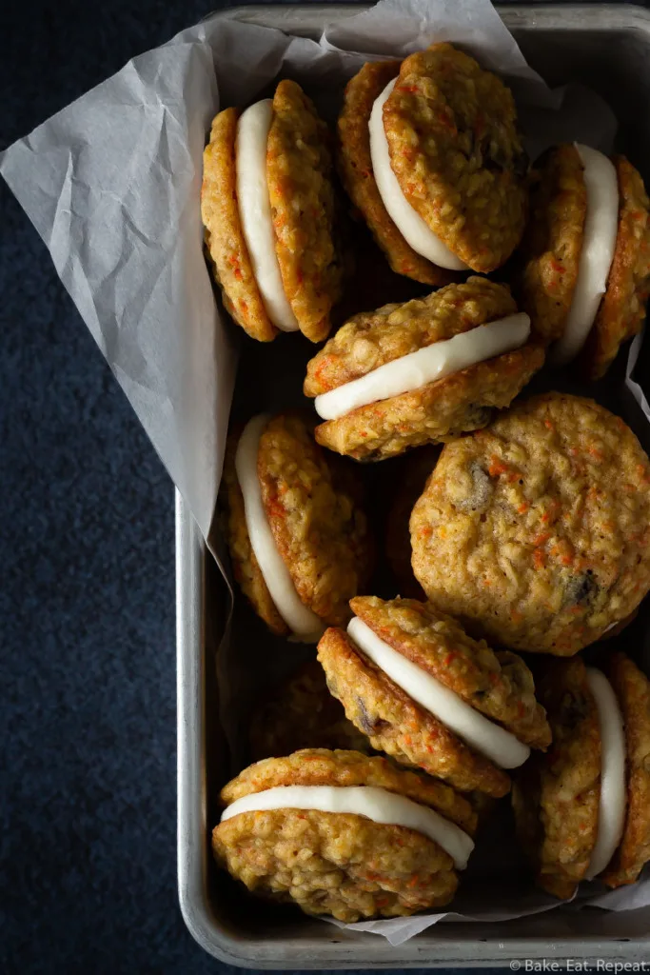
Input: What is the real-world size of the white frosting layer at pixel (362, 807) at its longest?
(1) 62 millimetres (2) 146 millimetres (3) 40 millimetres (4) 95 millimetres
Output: (1) 62 millimetres
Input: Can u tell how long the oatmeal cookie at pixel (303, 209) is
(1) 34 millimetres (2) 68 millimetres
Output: (2) 68 millimetres
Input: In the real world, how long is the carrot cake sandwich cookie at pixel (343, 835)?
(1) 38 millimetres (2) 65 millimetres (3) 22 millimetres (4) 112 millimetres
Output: (2) 65 millimetres
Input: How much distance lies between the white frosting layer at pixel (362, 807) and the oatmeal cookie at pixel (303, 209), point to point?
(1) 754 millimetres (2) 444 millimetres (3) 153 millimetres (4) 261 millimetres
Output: (3) 153 millimetres
